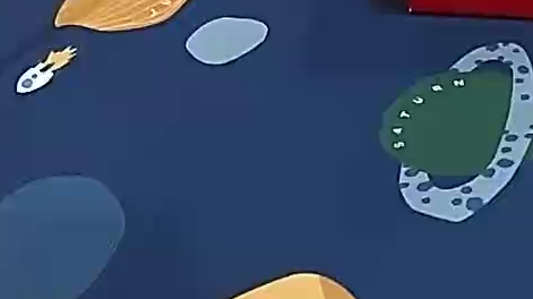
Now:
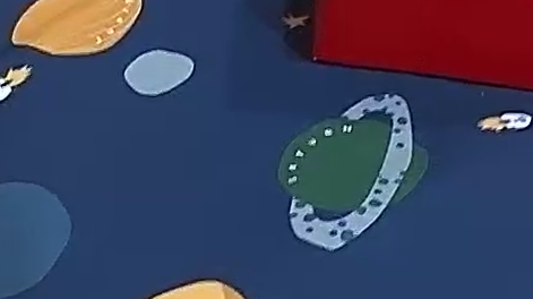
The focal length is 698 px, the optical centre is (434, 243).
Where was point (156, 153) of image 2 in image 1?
[228, 127]
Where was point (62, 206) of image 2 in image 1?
[115, 198]
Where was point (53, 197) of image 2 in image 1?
[103, 188]
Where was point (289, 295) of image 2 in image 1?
[406, 283]
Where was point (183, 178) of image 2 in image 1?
[263, 152]
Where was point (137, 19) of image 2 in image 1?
out of view
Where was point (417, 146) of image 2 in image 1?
out of view
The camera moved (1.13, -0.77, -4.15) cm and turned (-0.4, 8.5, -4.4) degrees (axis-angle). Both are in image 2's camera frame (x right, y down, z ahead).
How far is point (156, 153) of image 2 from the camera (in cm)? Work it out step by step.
Match in image 1: (228, 127)
Lens distortion: too large to triangulate
Depth ≈ 20.4 cm
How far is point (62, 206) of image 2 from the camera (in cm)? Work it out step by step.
Match in image 1: (115, 198)
Lens distortion: too large to triangulate
Depth ≈ 18.2 cm
